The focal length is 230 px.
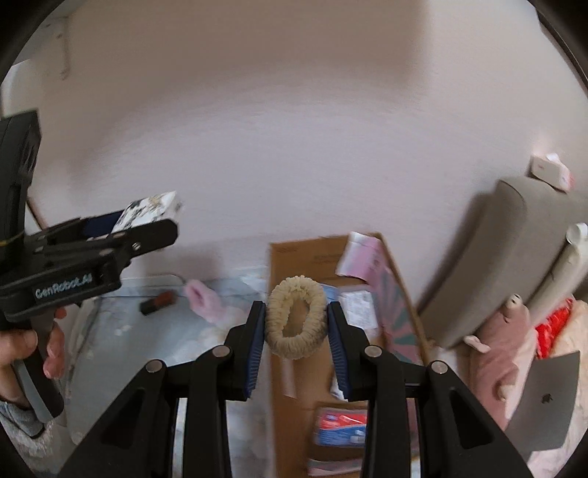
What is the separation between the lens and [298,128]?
233 mm

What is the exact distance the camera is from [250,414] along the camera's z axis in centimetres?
23.7

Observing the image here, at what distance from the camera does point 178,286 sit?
0.387 metres

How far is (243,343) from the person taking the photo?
81mm

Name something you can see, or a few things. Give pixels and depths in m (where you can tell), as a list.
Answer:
- grey chair (514, 254)
- red-and-black stick (158, 302): 0.356 m
- laptop (544, 401)
- cream fuzzy hair tie (296, 323)
- pink fuzzy hair tie (200, 298)
- pink plush (503, 346)

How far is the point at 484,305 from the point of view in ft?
1.051

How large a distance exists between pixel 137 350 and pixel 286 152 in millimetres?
402

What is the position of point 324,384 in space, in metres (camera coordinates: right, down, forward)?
(0.040, 0.183, 0.258)

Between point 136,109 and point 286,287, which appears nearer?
point 286,287

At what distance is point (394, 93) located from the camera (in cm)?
20.4

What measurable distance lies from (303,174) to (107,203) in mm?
307

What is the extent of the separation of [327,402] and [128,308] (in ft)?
1.336

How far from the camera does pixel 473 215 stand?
13.41 inches

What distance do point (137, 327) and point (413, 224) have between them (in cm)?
53.4

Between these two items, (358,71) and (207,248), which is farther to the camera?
(207,248)

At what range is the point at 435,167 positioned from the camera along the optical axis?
0.274 meters

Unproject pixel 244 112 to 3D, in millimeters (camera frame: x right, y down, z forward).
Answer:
(-55, -149, 214)

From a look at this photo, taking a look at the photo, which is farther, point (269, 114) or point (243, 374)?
point (269, 114)
